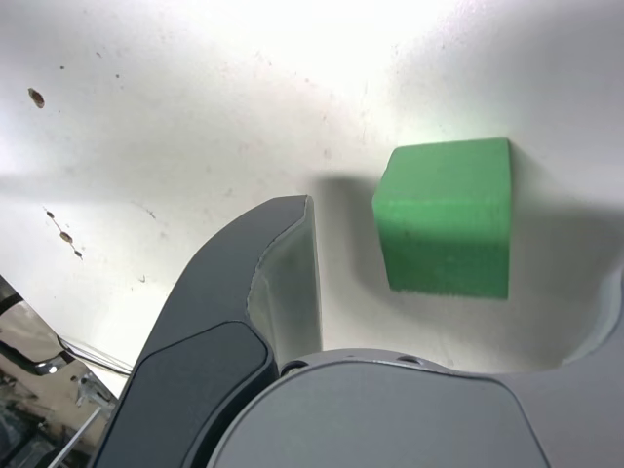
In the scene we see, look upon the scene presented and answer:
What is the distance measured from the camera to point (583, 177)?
12.9 centimetres

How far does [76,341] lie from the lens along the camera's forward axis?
16.61 inches

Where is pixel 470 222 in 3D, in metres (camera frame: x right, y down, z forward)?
(0.043, -0.003, 0.101)

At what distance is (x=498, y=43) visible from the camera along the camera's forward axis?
0.114 metres

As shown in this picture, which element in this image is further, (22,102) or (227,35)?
(22,102)

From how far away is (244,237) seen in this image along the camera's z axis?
99mm

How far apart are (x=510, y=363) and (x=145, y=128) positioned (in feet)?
0.723

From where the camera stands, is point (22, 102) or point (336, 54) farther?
point (22, 102)

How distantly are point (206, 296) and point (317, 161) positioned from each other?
3.79 inches

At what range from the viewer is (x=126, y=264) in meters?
0.276

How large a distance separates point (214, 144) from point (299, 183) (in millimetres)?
45

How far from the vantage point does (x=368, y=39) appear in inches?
4.99

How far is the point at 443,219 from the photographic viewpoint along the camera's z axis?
10.3 centimetres

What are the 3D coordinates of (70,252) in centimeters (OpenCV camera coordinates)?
(-18.7, 1.4, 29.6)

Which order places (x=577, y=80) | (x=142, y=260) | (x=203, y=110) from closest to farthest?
1. (x=577, y=80)
2. (x=203, y=110)
3. (x=142, y=260)

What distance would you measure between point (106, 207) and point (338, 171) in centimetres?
16.2

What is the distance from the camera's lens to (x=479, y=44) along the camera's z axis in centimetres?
11.6

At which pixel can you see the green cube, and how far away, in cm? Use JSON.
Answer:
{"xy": [447, 216], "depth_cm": 10.2}
